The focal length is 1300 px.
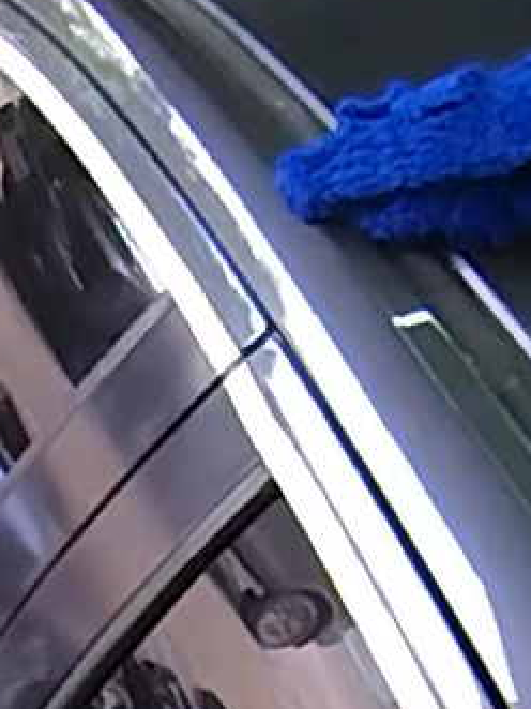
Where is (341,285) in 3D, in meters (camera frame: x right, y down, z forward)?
(0.040, -0.036, 0.710)

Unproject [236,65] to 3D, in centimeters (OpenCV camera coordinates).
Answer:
(-2.0, -18.9, 88.7)

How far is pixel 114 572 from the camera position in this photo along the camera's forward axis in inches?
30.47

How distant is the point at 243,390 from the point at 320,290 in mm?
68

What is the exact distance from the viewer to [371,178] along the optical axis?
68.7 centimetres

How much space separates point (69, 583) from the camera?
31.59 inches

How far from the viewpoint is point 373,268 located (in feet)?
2.314

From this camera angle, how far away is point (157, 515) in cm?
75.5

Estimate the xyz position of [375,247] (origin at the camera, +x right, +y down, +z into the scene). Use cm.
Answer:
(5.7, -5.5, 70.1)

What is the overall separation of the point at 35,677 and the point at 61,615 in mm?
50

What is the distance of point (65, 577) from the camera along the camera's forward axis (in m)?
0.804

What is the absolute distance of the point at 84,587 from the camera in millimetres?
794

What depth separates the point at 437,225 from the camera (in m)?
0.686

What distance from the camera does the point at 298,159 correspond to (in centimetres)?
72.0

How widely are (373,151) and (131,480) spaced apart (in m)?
0.235
